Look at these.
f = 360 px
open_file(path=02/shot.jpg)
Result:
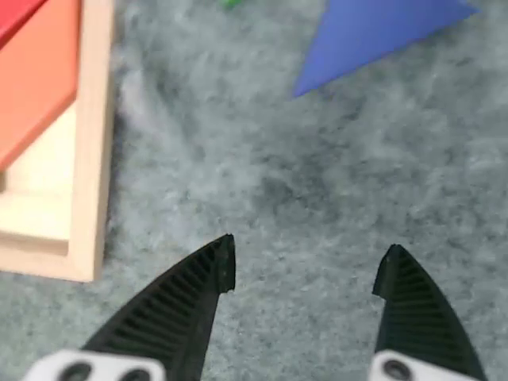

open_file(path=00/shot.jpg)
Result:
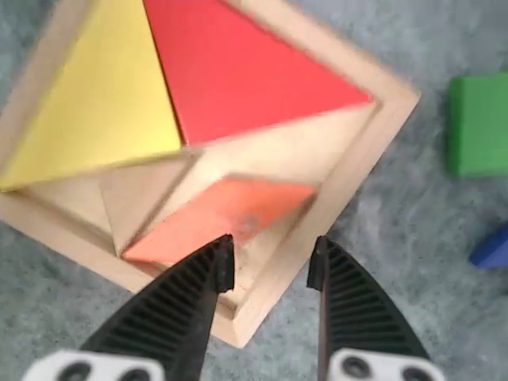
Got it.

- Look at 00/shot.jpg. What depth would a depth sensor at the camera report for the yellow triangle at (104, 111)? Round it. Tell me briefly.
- 0.13 m, roughly.
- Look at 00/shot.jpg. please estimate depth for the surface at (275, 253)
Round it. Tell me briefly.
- 0.14 m from the camera.
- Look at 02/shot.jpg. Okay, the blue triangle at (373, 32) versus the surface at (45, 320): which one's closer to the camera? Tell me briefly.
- The blue triangle at (373, 32) sits closer.
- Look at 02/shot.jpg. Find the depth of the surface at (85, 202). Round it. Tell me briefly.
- The depth is 0.14 m.
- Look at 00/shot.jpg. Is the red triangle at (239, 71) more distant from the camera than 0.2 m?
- no
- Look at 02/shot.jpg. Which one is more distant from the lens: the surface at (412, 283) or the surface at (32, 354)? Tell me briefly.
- The surface at (32, 354), I'd say.
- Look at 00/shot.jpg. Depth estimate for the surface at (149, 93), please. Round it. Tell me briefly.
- I'd estimate 0.12 m.
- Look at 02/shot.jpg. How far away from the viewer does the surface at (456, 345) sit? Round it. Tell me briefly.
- It's about 0.08 m away.
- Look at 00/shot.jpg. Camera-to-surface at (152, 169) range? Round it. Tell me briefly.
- 0.13 m.
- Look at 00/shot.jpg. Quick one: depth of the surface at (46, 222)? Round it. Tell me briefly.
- Somewhere near 0.13 m.
